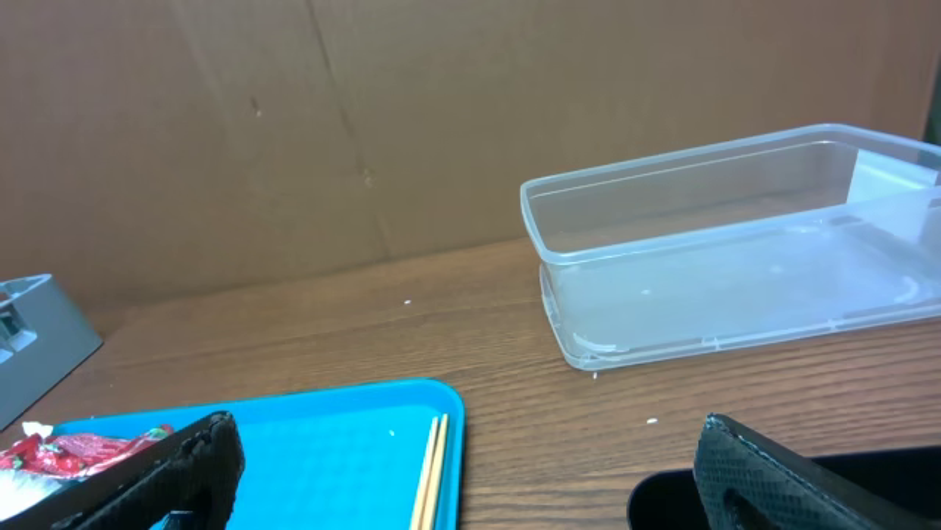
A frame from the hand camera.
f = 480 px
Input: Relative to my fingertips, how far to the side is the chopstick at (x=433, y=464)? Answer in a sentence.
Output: For the fingers to line up with the chopstick at (x=433, y=464), the hand should shift 23 millimeters left.
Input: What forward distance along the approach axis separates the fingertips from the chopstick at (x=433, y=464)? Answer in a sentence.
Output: In the gripper's forward direction, the gap from the tips to the chopstick at (x=433, y=464) measures 160 millimeters.
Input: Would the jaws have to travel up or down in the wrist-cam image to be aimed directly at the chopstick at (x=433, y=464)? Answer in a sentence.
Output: The gripper, to aim squarely at the chopstick at (x=433, y=464), must move in the image down.
